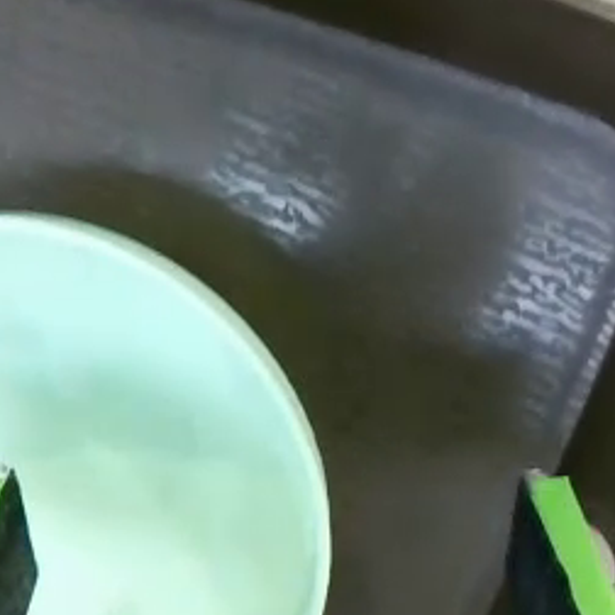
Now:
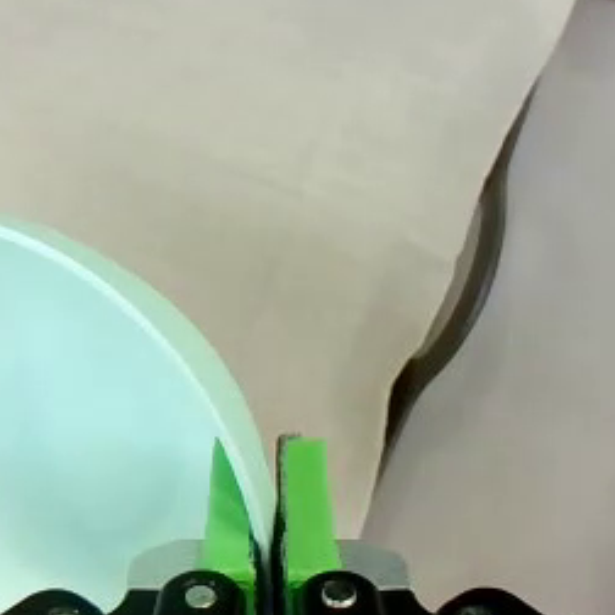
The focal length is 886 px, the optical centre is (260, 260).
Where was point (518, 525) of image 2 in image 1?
out of view
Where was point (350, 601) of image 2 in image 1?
on the gripper
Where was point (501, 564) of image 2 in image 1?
out of view
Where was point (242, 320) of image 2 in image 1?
out of view
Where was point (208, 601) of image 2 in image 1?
on the gripper
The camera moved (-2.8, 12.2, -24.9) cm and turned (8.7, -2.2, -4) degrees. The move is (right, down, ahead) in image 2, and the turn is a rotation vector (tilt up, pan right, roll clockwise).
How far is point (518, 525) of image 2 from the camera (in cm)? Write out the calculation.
Match in image 1: out of view, so can't triangulate
Depth by eye ≈ 43.0 cm
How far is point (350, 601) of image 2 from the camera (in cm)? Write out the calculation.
Match in image 1: it moves with the camera, so can't triangulate
Depth by eye ≈ 10.4 cm
